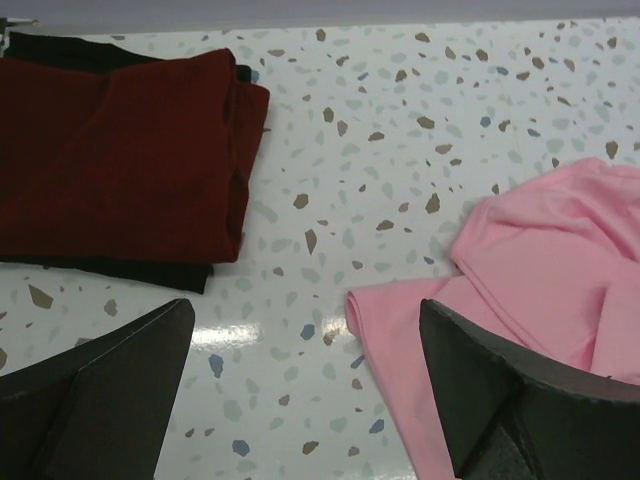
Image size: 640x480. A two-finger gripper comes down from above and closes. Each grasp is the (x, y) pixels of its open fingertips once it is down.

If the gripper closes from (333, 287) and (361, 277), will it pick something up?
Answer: No

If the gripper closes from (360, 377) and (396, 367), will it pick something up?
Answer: No

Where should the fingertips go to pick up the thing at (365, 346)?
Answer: [[346, 332], [375, 324]]

